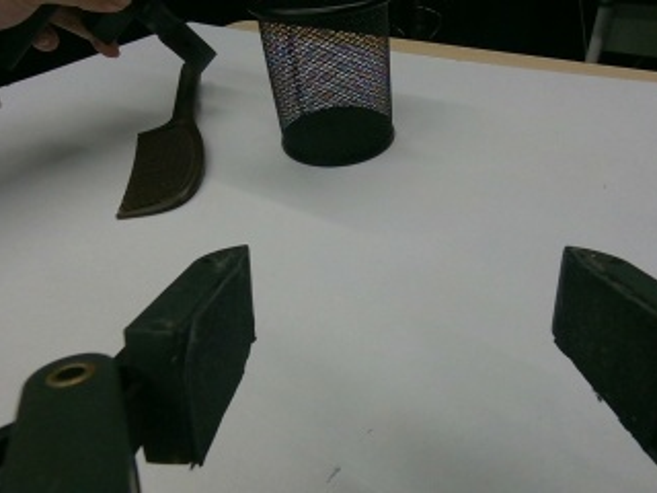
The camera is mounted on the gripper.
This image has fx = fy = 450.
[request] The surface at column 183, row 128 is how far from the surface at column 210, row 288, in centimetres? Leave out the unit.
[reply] 30.6
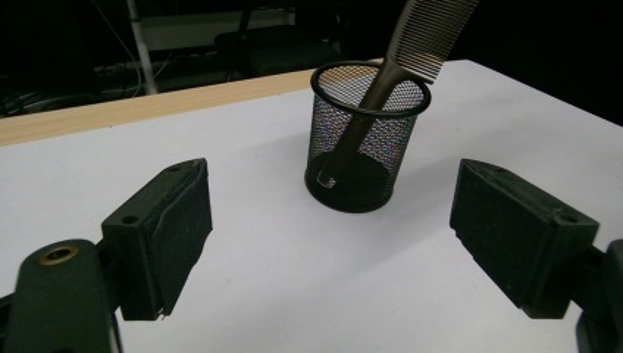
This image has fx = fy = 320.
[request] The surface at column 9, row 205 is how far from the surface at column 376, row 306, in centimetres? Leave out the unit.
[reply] 28.6
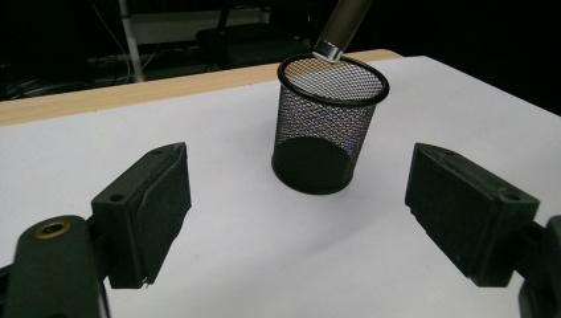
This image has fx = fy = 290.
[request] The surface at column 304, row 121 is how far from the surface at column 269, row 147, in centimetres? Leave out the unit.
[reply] 9.6
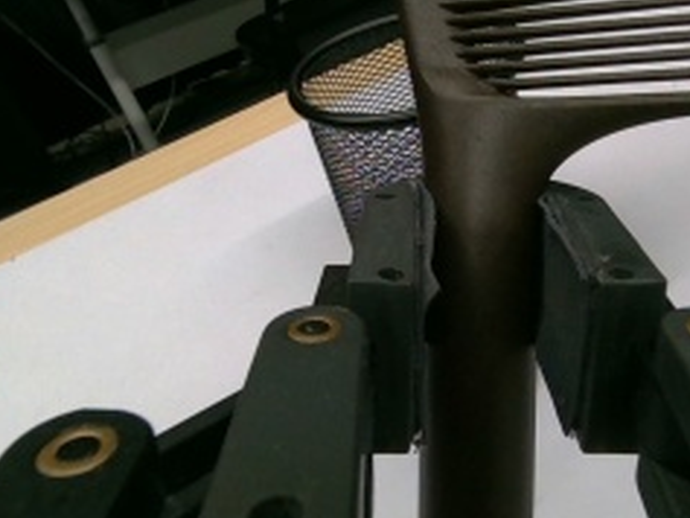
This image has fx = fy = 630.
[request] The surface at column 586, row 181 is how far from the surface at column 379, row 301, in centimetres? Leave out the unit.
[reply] 26.0
